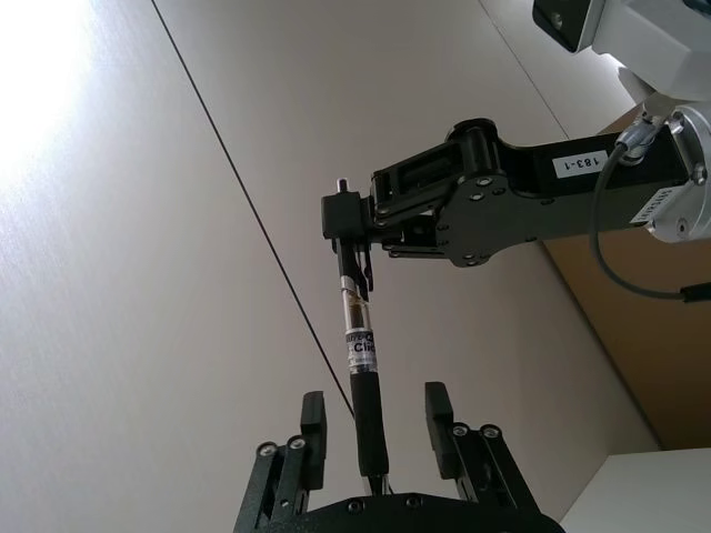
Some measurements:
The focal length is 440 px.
[INFO] d(the pen at (361, 368), the surface at (526, 395)): 0.64m.
[INFO] d(the surface at (277, 96), the surface at (51, 37)): 0.30m.
[INFO] d(the surface at (278, 361), the surface at (391, 363)): 0.17m.
